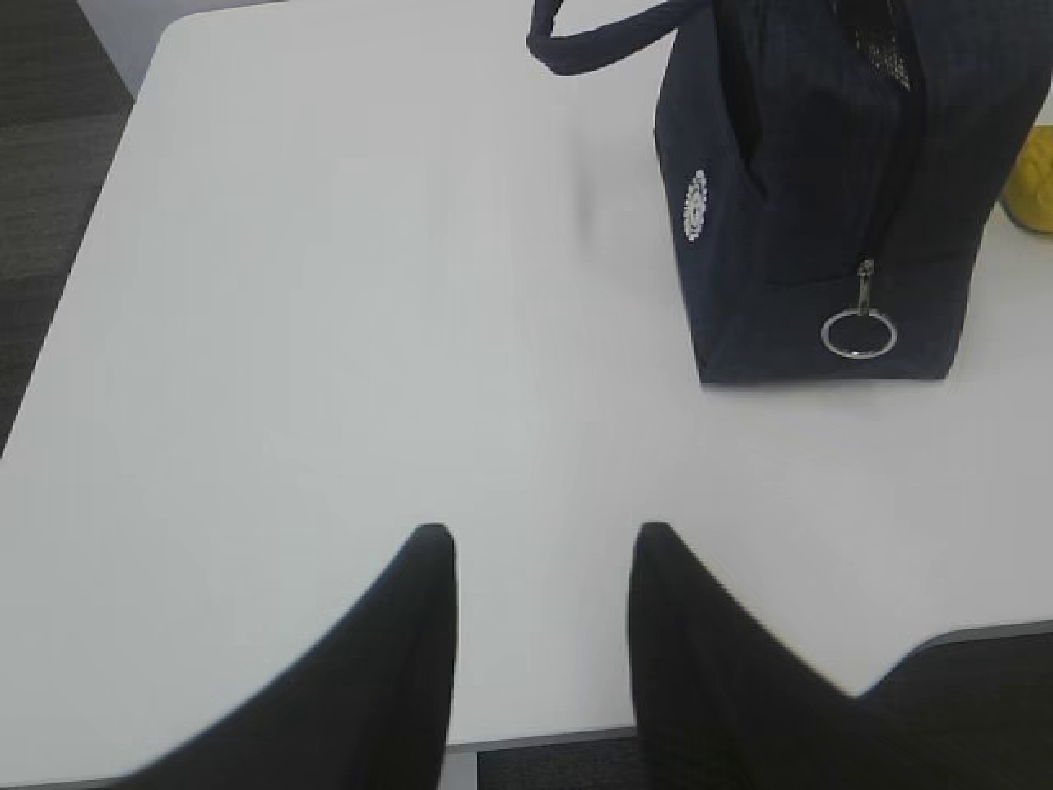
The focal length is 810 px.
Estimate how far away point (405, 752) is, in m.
0.080
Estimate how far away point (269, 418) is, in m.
0.375
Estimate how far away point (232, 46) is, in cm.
57.4
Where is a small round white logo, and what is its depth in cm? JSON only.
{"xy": [693, 206], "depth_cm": 36.3}
